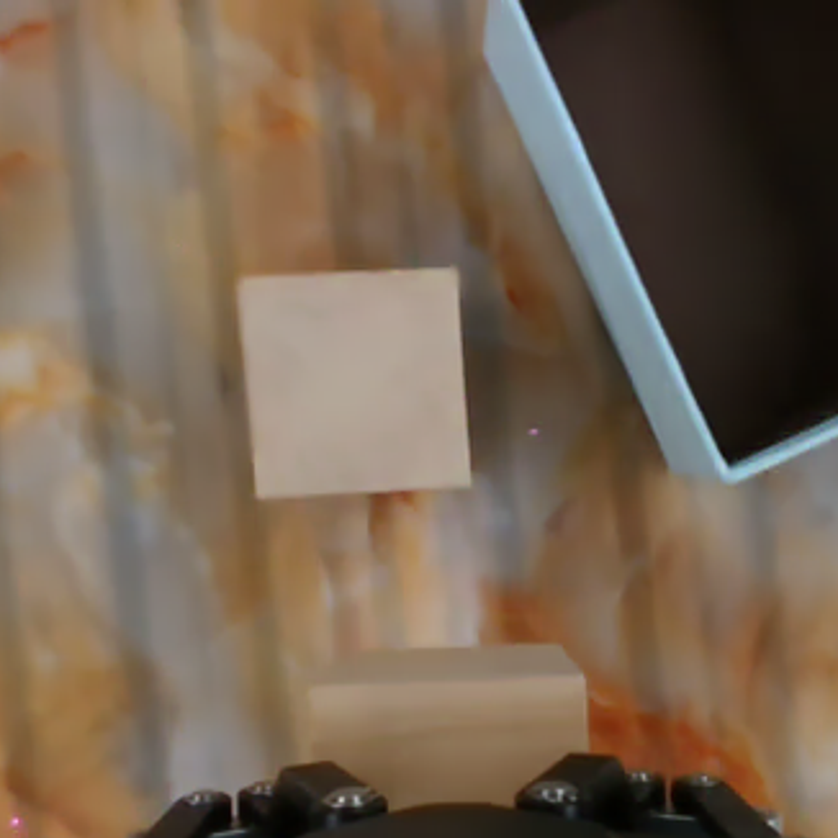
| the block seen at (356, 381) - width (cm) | 6 |
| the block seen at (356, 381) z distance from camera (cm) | 31 |
